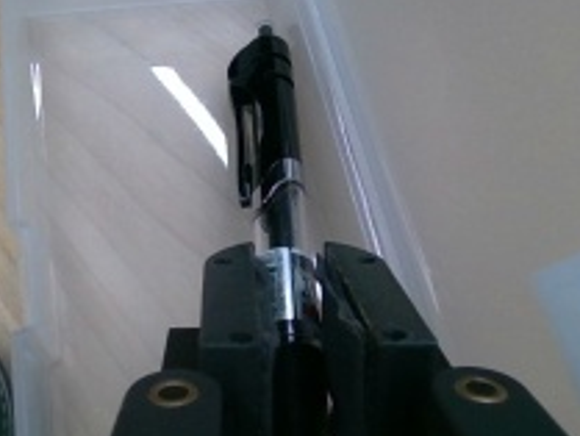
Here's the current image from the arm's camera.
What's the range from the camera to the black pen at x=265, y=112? About 0.126 metres.
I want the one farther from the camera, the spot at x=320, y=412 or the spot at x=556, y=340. Looks like the spot at x=556, y=340.
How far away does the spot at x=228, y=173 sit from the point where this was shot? Roughly 0.147 metres from the viewpoint.
